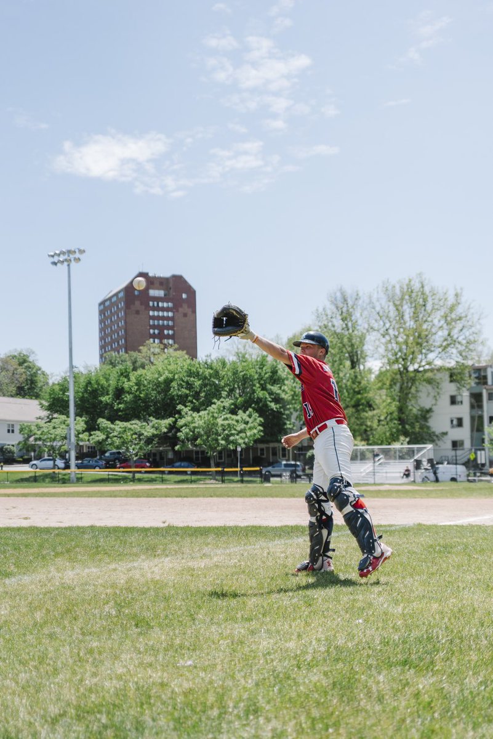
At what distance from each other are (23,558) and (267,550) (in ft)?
9.19

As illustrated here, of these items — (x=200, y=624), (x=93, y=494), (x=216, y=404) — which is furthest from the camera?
(x=216, y=404)

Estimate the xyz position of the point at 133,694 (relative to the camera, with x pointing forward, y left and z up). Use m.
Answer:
(3.04, 0.51, -1.47)

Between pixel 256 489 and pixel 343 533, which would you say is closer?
pixel 343 533

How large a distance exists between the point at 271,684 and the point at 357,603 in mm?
1804

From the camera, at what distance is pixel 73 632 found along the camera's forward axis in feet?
13.8

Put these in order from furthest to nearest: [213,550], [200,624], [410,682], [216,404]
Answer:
[216,404] > [213,550] > [200,624] > [410,682]

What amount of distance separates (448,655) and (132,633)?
1860 mm

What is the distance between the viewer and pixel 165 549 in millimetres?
8211

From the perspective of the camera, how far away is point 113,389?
61906 millimetres

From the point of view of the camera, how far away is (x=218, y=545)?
8555mm

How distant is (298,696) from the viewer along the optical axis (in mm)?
2957

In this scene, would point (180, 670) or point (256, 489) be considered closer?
point (180, 670)

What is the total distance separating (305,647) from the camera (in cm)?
367

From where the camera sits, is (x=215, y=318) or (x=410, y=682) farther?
(x=215, y=318)

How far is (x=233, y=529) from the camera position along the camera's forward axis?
10.5 m

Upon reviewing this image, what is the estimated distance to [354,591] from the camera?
17.4 ft

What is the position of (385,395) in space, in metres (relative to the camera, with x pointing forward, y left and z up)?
(56.16, -11.60, -2.18)

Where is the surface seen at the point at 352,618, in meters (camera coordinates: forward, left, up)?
(4.30, -0.68, -1.59)

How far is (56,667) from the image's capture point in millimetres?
3494

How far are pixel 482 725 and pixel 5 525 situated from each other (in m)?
11.0

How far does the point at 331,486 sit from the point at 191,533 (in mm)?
4410

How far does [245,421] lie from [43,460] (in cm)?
2106
